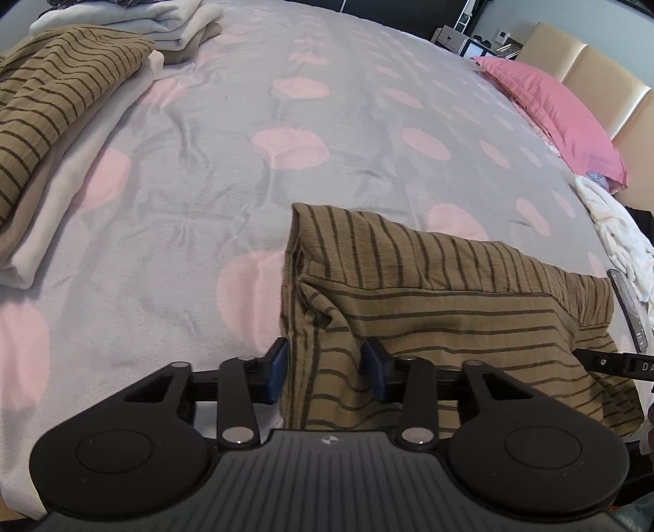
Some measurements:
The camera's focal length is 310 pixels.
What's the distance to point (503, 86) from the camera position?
83.7 cm

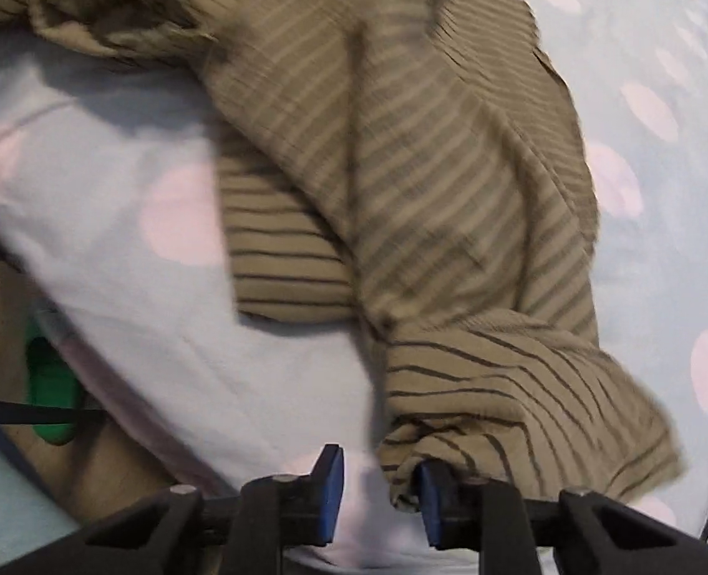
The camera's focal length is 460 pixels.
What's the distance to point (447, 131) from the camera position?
21.1 cm

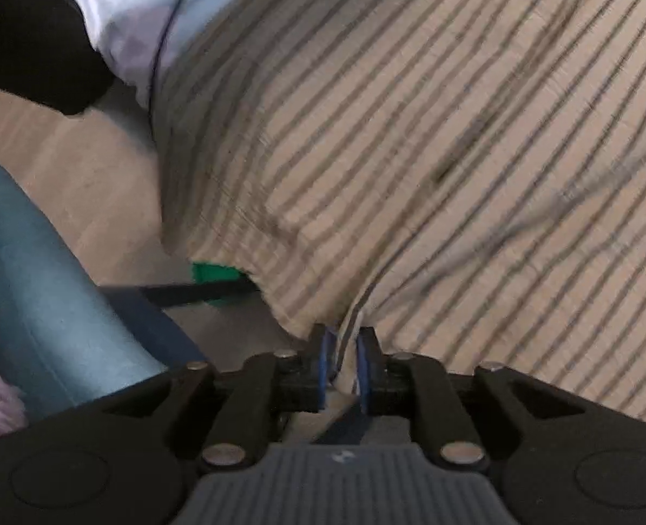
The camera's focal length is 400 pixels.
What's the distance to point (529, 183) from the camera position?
13.5 cm

